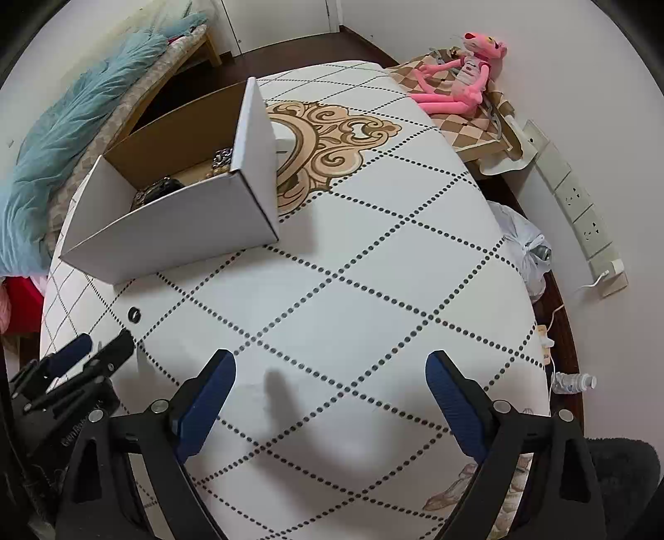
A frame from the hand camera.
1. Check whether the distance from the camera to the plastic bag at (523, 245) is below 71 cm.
Yes.
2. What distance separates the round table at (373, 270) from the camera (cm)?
About 15.3 cm.
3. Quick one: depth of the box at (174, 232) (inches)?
About 5.2 in.
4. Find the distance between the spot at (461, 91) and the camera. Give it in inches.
About 18.0 in.
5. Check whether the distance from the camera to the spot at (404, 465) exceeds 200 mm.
No.
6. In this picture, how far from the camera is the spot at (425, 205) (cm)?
About 16.5 cm.
